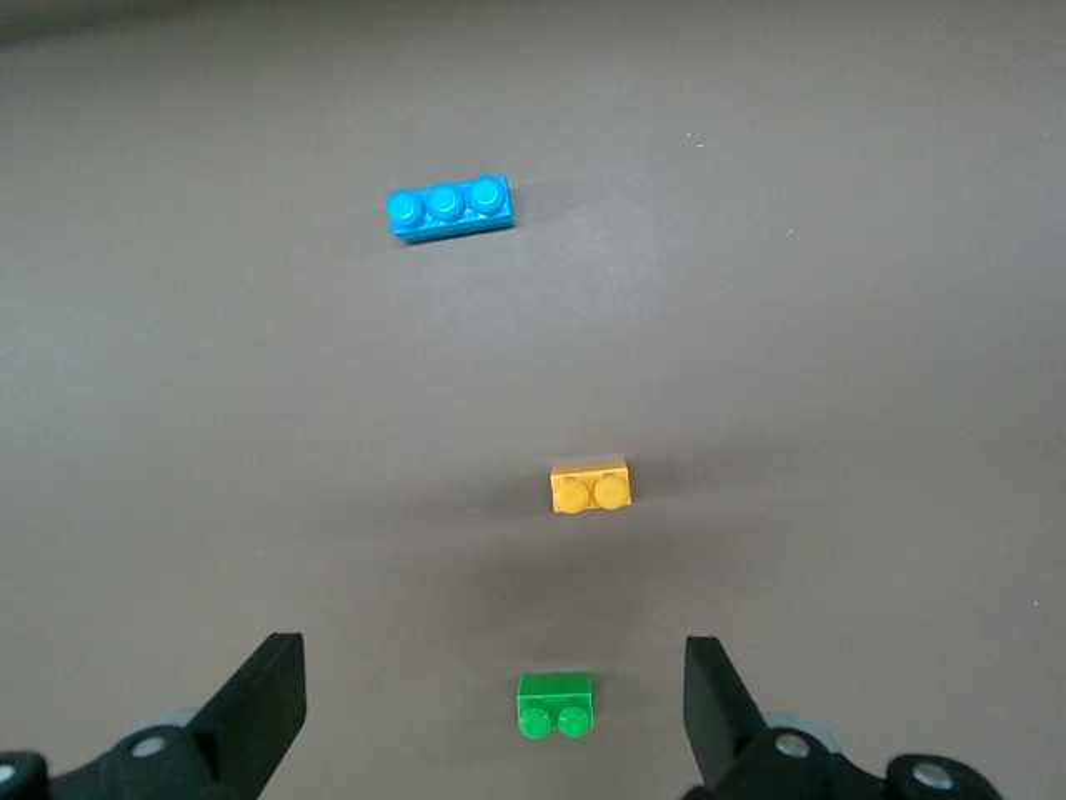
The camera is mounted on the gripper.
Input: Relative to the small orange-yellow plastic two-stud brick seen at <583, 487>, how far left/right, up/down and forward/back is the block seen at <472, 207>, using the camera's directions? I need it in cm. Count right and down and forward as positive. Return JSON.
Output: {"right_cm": -9, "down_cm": -22, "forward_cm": -1}
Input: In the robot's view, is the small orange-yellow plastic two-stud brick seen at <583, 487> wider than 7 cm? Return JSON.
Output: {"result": false}
